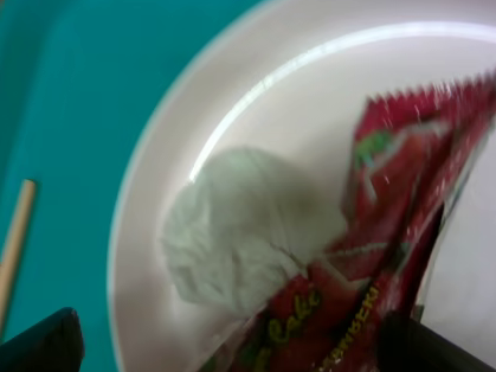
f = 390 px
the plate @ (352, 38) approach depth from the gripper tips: 2 in
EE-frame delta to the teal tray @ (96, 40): 2 in left, then 2 in up, then 4 in forward
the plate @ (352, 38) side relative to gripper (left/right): right
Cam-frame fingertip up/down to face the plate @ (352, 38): up
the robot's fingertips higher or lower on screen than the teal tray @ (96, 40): lower
